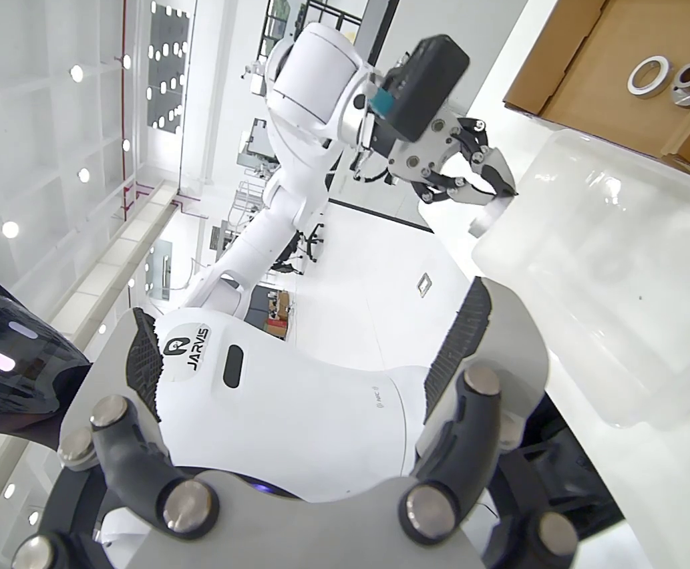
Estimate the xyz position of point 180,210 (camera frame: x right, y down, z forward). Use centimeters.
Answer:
(-308.0, -135.5, 560.6)

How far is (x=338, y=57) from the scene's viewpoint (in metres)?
0.33

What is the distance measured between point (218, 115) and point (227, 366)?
5.62 m

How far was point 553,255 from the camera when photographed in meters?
0.49

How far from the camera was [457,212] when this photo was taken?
762 millimetres

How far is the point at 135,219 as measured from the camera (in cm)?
523.5

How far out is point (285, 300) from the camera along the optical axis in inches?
164.47

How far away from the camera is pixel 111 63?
426.7cm

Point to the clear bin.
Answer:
(624,271)

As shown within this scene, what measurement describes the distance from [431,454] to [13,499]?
513.1 cm

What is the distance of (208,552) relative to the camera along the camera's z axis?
4.7cm

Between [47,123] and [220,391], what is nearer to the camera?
[220,391]

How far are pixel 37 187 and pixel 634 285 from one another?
17.267 ft

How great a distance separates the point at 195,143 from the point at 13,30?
8.429ft

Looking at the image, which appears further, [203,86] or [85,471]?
[203,86]

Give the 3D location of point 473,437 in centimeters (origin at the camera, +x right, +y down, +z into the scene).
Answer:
(2.6, 3.2, 6.7)

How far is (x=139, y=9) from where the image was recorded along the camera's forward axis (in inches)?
165.46

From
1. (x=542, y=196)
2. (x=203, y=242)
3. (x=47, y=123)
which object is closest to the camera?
(x=542, y=196)
